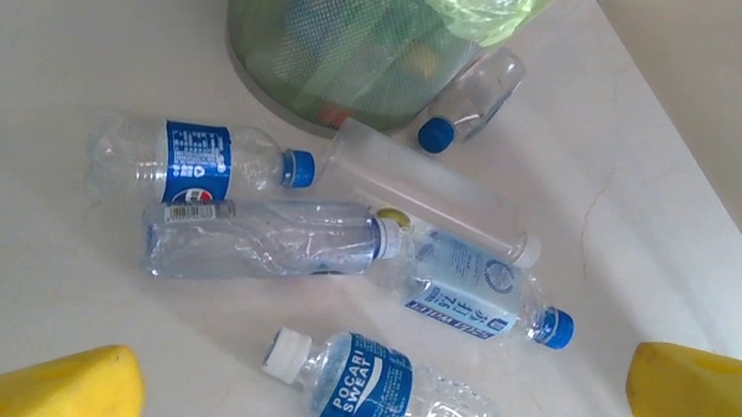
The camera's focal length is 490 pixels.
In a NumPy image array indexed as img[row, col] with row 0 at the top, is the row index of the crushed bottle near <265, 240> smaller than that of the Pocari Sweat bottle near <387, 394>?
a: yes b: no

a

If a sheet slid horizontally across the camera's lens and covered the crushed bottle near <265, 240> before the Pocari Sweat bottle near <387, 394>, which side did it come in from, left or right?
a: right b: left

b

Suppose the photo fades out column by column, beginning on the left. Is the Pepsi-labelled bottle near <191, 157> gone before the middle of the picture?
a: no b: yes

b

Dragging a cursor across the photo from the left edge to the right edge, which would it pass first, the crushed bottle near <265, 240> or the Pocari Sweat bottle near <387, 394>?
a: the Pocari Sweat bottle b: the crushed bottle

b

